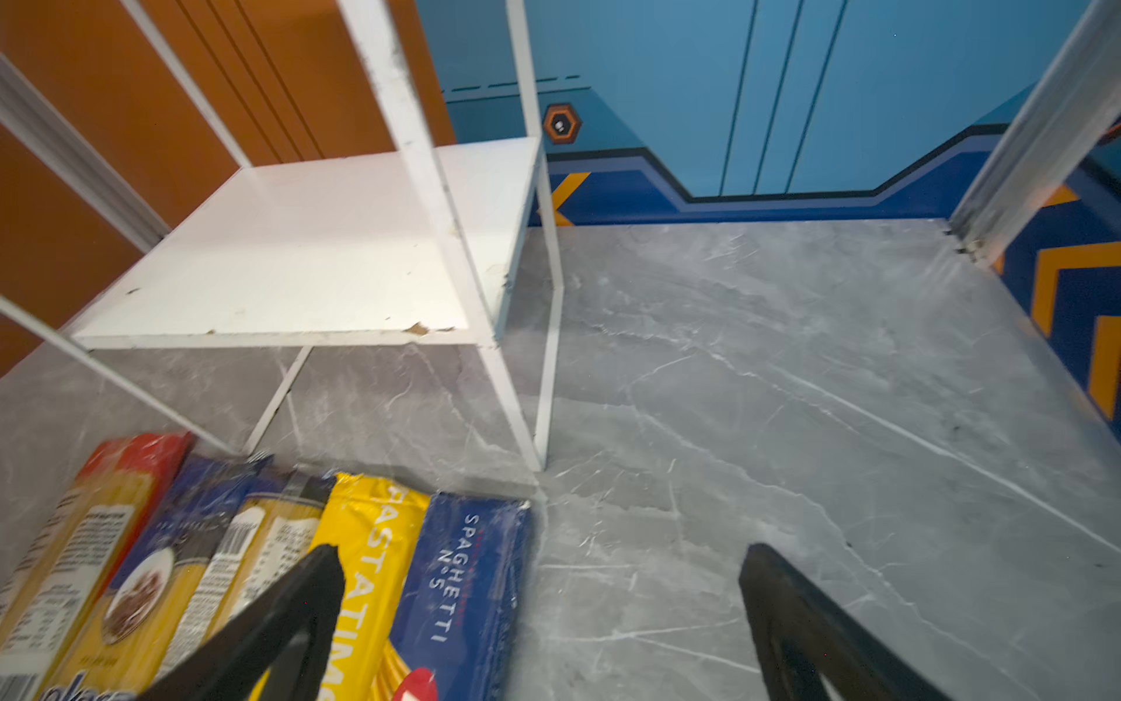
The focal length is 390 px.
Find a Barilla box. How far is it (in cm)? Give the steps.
Location: (449, 636)
Endpoints: (402, 592), (514, 613)
Size in the image = √((514 - 402)² + (613 - 592)²) = 114 px
Actual size ≈ 7.1 cm
Distance = focal length × actual size / size in the image = 390 × 7.1 / 114 = 24.3 cm
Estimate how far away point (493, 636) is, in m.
0.232
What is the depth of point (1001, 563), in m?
0.240
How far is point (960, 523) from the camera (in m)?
0.256
